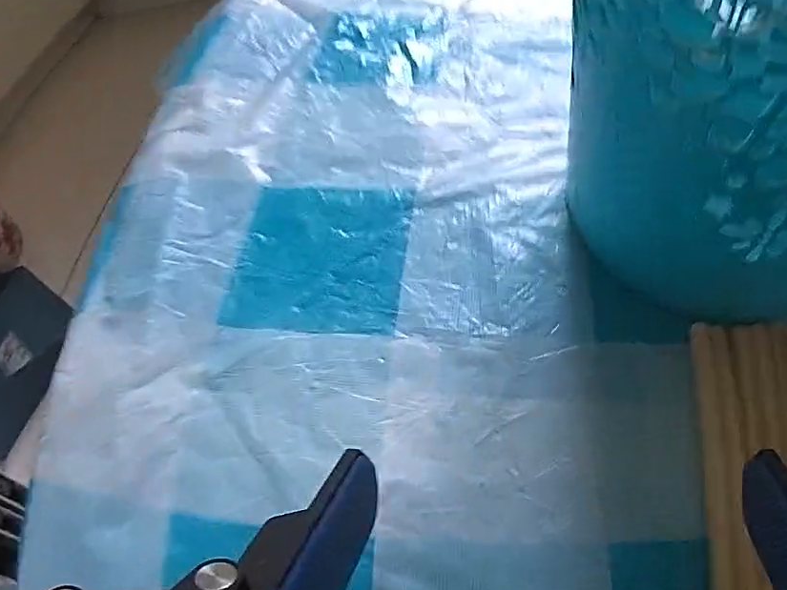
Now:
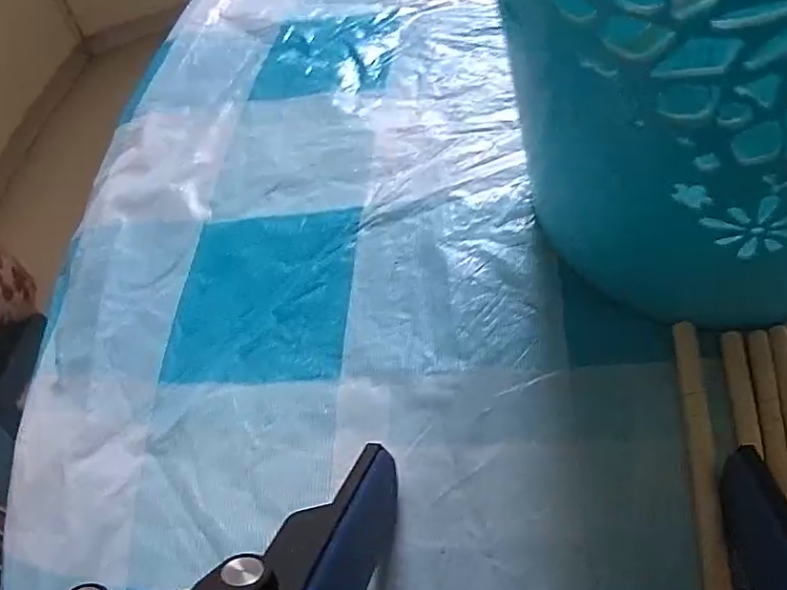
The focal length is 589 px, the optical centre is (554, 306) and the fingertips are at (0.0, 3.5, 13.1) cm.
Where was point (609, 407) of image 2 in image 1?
[628, 377]
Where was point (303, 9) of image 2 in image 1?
[357, 3]
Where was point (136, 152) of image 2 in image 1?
[194, 114]
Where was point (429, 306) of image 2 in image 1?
[476, 280]
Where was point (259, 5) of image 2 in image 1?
out of view
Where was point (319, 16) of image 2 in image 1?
[371, 12]
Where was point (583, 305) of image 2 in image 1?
[606, 291]
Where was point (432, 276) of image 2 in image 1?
[479, 255]
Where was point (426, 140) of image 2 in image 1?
[474, 138]
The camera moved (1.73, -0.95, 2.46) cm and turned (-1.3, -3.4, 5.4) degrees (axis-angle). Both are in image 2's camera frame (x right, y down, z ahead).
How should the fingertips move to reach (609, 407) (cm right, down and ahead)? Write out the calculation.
Same point in image 1: (628, 377)
Lens distortion: small
With the camera's turn undone = (628, 377) rotated by (1.3, 3.4, -5.4) degrees = (669, 355)
Shift in x = 669 - 609 = 60 px
Pixels from centre = 669 - 554 = 115 px
Depth = (focal length * move right - pixels from centre * move ahead) / shift = (589 * 1.73 - 115 * 2.46) / 60 = (1018.97 - 282.9) / 60 = 736.07 / 60 = 12.3 cm
Right of the camera = (x - centre x) * depth / focal length = (609 - 554) * 12.3 / 589 = 1.1 cm
Down from the camera = (y - centre y) * depth / focal length = (407 - 306) * 12.3 / 589 = 2.1 cm
From the fingertips = (right, down, depth) - fingertips = (1.1, 2.1, 12.3) - (0.0, 3.5, 13.1) = (1.1, -1.4, -0.8) cm
Between the fingers? maybe
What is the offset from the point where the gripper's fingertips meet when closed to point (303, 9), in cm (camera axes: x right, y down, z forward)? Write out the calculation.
Same point in image 1: (357, 3)
Lens distortion: too large to triangulate
Estimated depth ~ 21.8 cm
Right of the camera ~ -11.0 cm
Down from the camera ~ -13.1 cm
From the fingertips = (right, down, depth) - fingertips = (-11.0, -13.1, 21.8) - (0.0, 3.5, 13.1) = (-11.0, -16.6, 8.7) cm
Between the fingers? no
